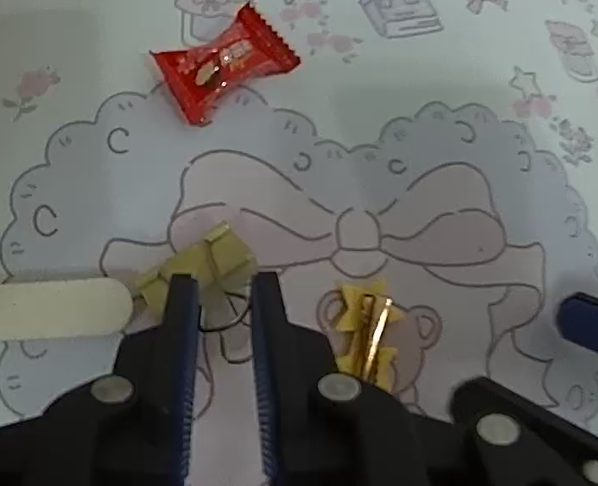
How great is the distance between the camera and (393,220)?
181 millimetres

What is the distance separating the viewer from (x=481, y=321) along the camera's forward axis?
0.594 ft

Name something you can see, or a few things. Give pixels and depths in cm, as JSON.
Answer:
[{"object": "beige nail file", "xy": [30, 310], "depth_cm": 13.5}, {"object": "gold binder clip", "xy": [212, 264], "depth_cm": 15.4}, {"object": "red candy wrapper", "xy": [225, 61], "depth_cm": 16.0}]

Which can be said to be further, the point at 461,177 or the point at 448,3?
the point at 448,3

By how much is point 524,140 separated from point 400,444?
17.3 centimetres

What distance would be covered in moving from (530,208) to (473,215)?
0.101 feet

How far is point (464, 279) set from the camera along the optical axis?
0.18 metres

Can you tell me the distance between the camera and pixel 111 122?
16.2 cm

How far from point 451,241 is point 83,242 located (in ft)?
0.42

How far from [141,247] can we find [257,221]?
0.125 feet

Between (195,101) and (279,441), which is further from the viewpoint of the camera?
(195,101)

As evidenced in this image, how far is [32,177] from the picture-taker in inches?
5.93

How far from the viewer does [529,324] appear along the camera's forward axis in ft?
0.61

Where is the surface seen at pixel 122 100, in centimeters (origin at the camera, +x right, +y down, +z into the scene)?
(-6.0, -4.8, 16.5)

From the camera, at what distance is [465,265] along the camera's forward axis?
7.28 inches

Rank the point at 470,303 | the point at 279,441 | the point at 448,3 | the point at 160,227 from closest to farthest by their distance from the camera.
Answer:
the point at 279,441, the point at 160,227, the point at 470,303, the point at 448,3

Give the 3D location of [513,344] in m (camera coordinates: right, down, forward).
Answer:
(0.081, 0.040, 0.182)

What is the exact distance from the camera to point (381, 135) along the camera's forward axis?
18.8cm
